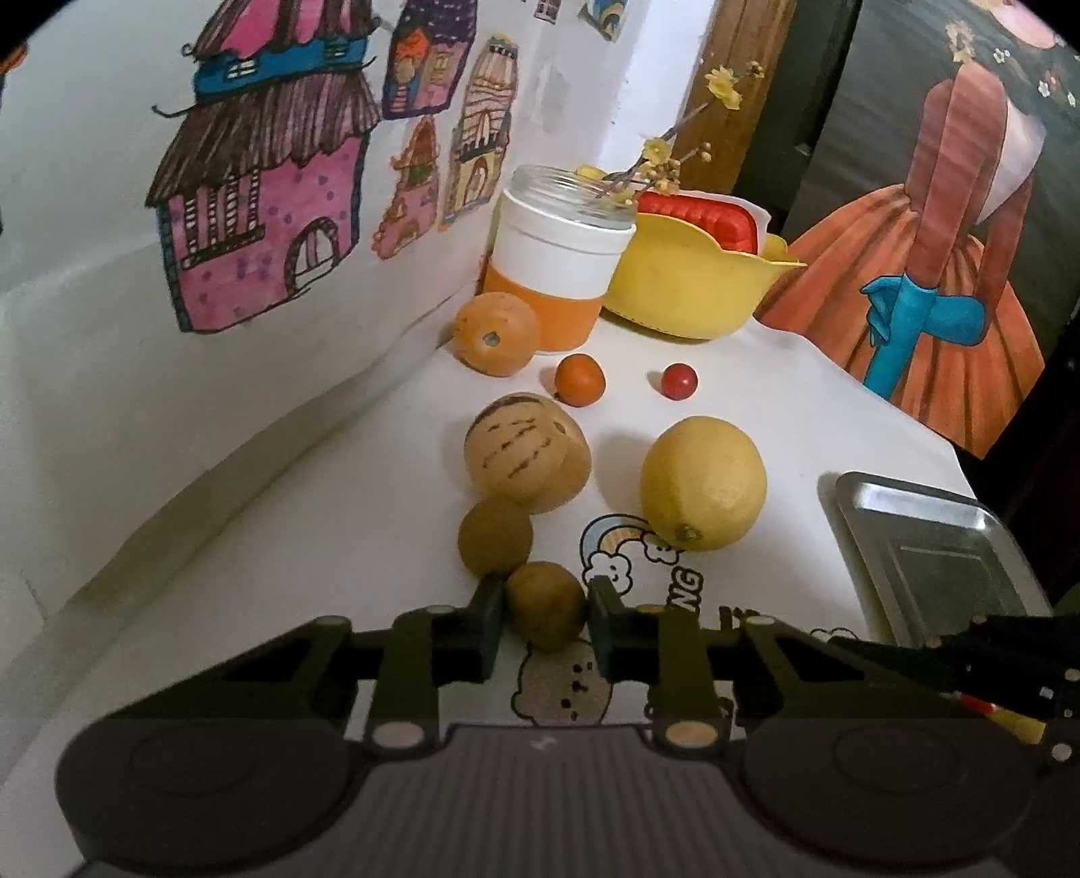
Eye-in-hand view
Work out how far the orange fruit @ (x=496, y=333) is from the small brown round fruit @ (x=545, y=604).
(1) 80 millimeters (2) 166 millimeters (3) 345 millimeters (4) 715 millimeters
2
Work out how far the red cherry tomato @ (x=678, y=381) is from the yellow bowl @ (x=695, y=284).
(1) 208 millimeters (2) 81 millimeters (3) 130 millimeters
2
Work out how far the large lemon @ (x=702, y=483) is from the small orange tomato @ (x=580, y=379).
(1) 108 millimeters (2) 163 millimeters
1
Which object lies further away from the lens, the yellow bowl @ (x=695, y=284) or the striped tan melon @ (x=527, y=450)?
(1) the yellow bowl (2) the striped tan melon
1
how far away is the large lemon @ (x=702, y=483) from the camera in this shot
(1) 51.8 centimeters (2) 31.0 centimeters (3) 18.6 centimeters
3
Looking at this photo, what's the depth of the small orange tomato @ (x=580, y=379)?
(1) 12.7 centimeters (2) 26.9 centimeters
2
